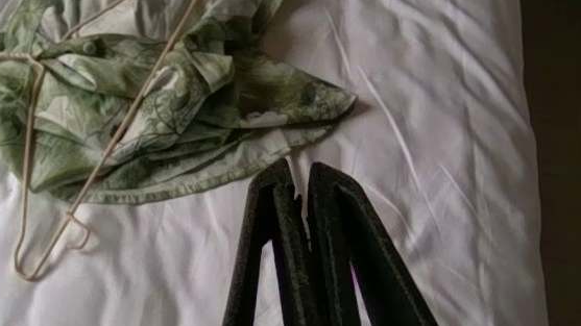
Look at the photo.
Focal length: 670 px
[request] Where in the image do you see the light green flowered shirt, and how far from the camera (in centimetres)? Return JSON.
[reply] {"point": [145, 82], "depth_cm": 64}
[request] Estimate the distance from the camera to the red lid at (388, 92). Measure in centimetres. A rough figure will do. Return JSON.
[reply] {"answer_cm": null}
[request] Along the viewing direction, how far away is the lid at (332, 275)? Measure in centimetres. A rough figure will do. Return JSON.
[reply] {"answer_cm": null}
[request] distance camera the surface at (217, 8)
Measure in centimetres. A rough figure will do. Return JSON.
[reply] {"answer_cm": 69}
